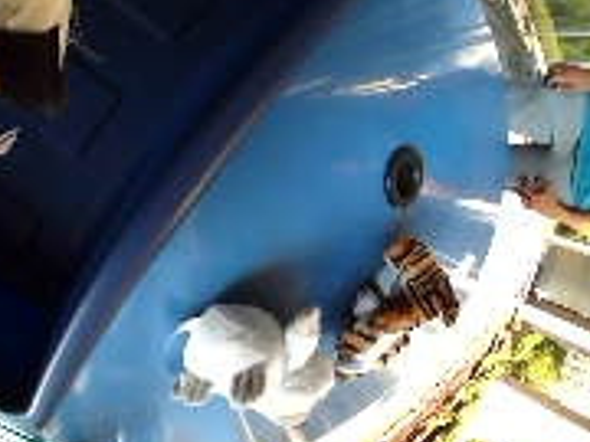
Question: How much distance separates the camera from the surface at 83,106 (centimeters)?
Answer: 10 cm.

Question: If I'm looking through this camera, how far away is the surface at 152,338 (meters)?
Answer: 0.17 m.

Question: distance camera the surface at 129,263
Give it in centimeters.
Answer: 6 cm.

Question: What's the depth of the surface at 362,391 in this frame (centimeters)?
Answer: 40 cm.

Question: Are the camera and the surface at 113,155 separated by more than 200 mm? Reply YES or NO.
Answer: NO.

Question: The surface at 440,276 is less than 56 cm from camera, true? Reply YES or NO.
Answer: YES.

